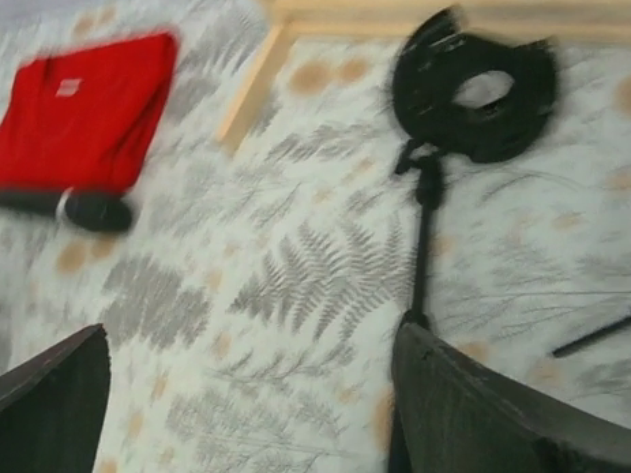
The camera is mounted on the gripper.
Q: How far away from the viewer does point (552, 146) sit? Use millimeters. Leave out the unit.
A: 420
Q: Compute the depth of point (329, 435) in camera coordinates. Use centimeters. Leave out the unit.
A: 38.7
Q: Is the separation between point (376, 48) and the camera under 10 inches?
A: No.
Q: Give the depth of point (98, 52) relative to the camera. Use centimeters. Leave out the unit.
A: 66.6
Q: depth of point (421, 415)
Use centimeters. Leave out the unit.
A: 12.4
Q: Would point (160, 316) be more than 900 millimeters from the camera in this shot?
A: No.
